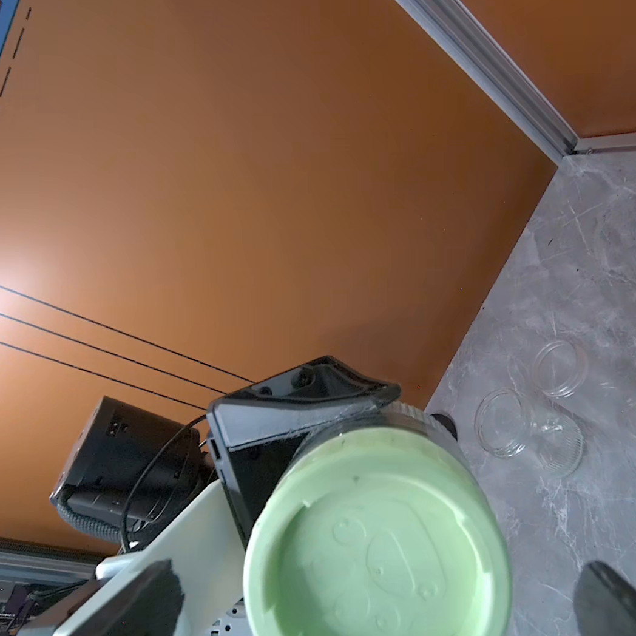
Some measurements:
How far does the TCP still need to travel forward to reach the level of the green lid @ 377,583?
1.7cm.

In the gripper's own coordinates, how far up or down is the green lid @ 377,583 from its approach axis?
Down by 2.4cm.

